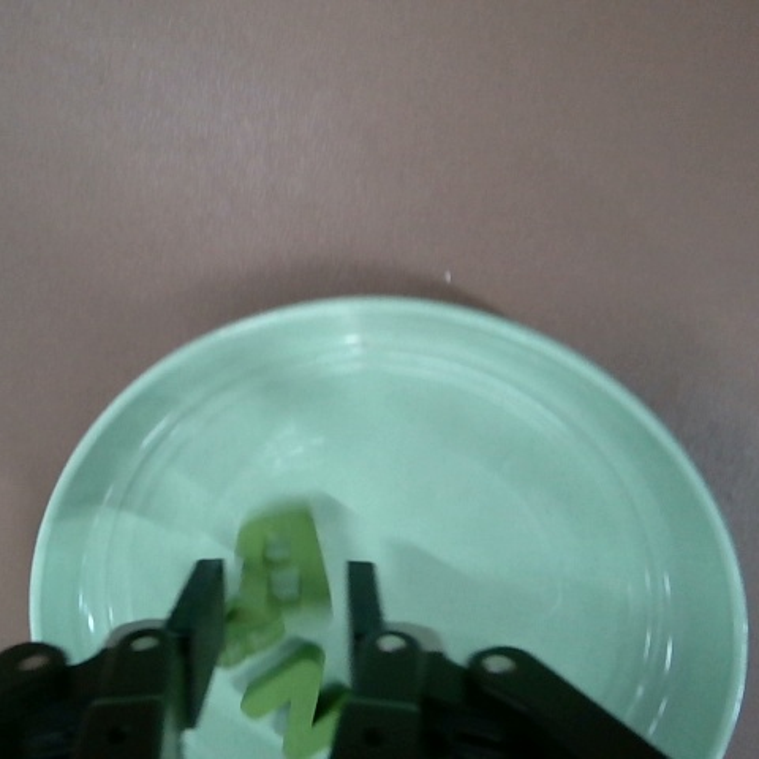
The along-axis distance from the fingertips to the green plate located at column 525, row 506 works out to 1.7 cm.
To face the green plate located at column 525, row 506 head-on, the hand should translate 7.0 cm to the right and 2.6 cm up.
